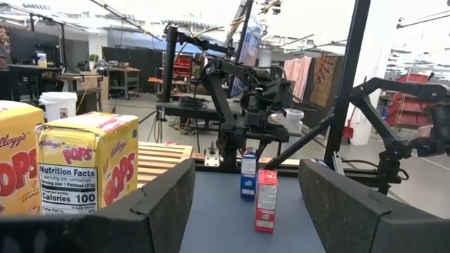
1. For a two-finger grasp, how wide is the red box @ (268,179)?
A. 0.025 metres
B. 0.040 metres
B
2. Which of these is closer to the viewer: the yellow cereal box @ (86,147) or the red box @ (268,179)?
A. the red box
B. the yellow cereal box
B
